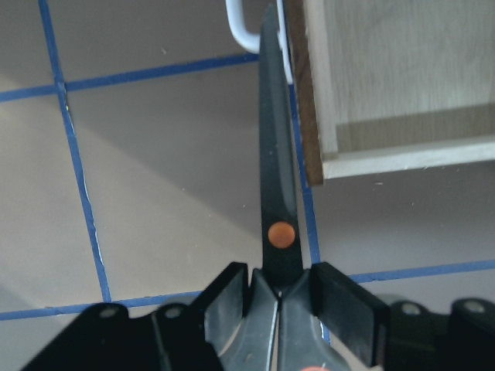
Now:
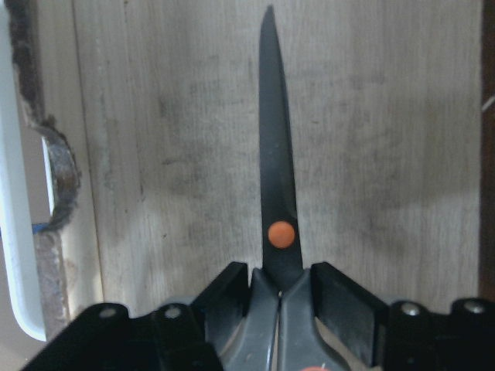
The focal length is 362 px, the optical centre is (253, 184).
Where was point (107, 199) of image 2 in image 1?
out of view
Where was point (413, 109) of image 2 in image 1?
out of view
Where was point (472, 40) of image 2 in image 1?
out of view
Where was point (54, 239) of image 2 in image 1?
out of view
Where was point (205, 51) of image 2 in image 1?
out of view
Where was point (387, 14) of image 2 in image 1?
out of view
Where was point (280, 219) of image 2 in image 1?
moved
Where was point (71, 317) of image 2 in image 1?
out of view
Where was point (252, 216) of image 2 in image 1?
out of view
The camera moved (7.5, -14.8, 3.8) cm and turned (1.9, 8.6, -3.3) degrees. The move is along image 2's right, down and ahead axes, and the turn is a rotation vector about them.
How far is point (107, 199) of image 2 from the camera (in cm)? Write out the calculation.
Match in image 1: out of view, so can't triangulate
Depth ~ 16.7 cm
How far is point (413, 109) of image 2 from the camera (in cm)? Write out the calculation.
Match in image 1: out of view, so can't triangulate
Depth ~ 19.4 cm
